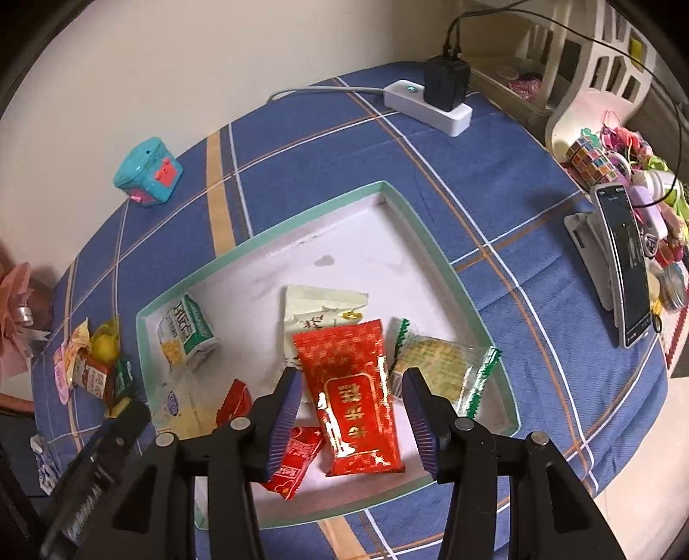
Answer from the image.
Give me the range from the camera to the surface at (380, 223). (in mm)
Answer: About 235 mm
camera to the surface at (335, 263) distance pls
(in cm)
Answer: About 22.9 cm
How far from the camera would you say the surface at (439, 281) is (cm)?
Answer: About 20.2 cm
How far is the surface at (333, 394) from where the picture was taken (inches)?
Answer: About 6.7 in
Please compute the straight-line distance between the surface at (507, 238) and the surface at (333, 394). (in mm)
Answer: About 206 mm
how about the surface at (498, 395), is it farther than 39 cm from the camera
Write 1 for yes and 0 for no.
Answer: 0
